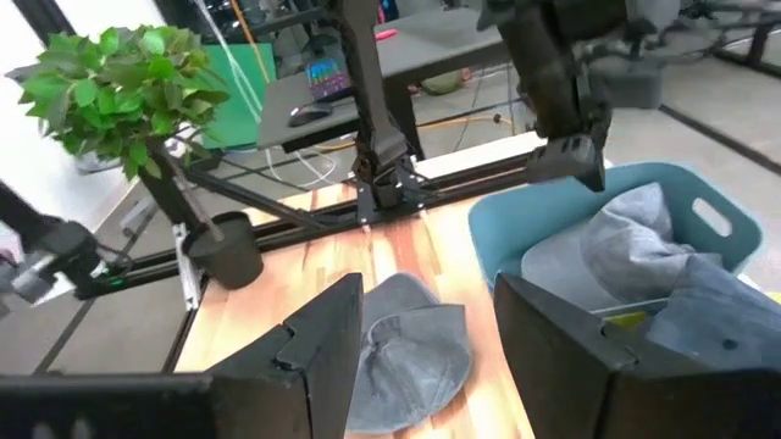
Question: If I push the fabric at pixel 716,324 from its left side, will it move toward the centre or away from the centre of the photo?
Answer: away from the centre

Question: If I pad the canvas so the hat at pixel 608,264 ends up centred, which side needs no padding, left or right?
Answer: left

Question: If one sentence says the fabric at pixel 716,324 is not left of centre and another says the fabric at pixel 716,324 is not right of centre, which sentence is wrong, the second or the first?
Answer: the second

